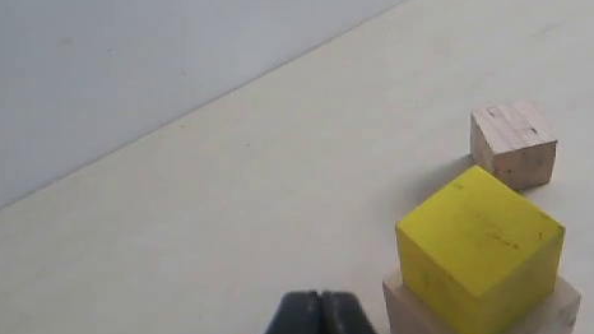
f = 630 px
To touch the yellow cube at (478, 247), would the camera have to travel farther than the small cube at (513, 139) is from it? No.
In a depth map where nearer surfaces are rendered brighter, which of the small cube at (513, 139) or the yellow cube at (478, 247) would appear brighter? The yellow cube.
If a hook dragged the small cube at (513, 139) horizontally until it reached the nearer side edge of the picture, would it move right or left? Right.
